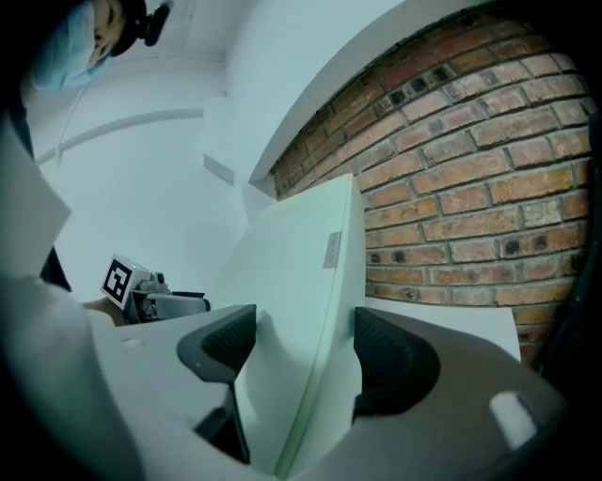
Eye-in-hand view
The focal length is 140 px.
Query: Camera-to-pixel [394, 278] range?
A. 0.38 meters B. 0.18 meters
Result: A. 0.38 meters
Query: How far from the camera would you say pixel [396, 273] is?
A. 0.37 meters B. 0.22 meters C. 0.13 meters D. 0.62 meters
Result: A. 0.37 meters
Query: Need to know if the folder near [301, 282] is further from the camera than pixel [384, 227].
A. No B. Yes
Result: A. No
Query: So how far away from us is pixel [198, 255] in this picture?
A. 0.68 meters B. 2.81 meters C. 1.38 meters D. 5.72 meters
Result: A. 0.68 meters
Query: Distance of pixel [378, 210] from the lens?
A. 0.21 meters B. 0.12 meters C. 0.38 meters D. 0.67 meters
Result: C. 0.38 meters
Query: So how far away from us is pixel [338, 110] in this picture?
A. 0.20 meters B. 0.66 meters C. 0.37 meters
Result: C. 0.37 meters
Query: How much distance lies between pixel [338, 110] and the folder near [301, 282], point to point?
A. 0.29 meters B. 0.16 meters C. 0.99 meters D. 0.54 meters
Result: D. 0.54 meters
